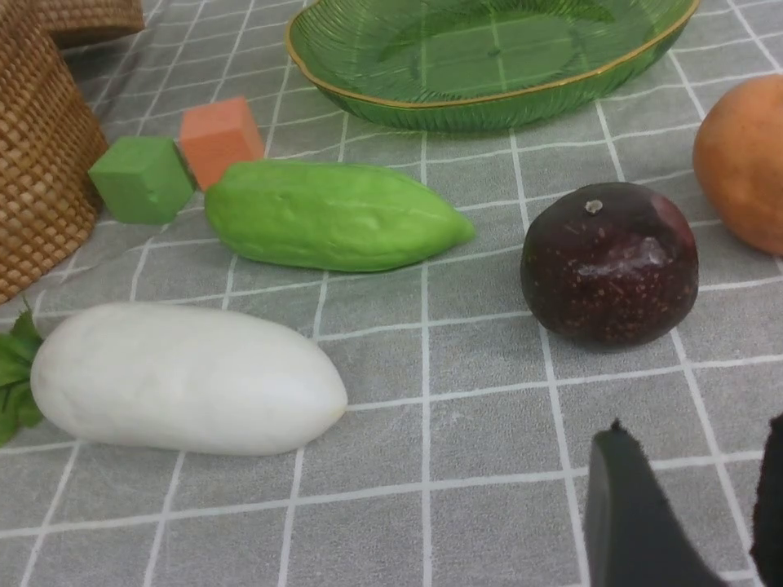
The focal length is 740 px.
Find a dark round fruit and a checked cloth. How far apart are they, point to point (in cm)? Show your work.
Dark round fruit: at (610, 265), depth ~ 25.3 cm
Checked cloth: at (443, 408), depth ~ 27.8 cm
Gap in the image plane ~ 7.7 cm
Depth gap = 27.8 - 25.3 = 2.5 cm
Straight-line distance = sqrt(gap in the image plane**2 + depth gap**2) = sqrt(7.7**2 + 2.5**2) = 8.1 cm
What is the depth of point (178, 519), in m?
0.268
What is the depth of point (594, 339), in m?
0.267
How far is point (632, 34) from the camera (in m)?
0.440
